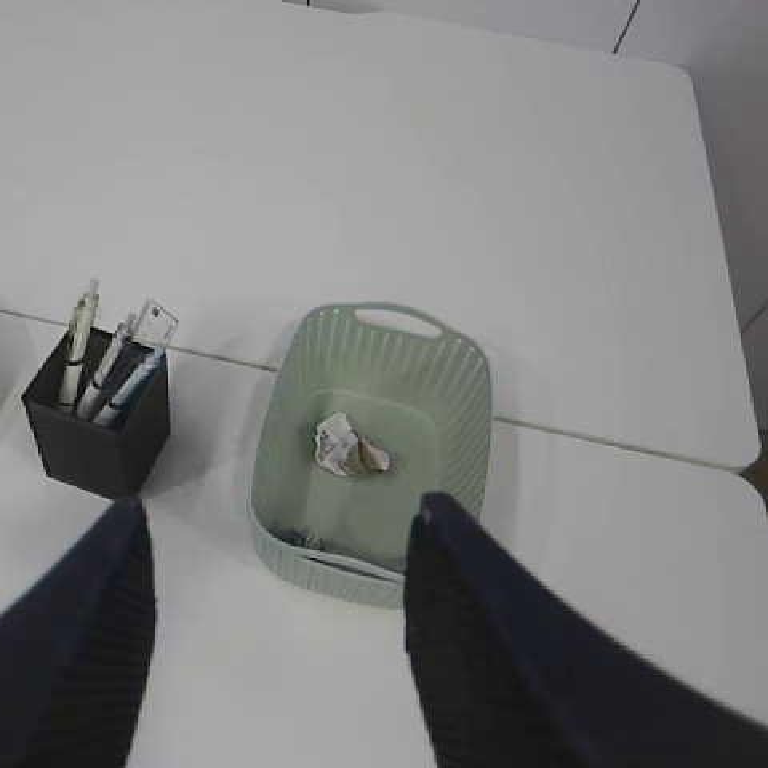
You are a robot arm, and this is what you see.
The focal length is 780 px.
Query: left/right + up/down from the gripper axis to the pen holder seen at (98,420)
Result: left: 118 mm / down: 196 mm
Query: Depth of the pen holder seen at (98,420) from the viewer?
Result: around 548 mm
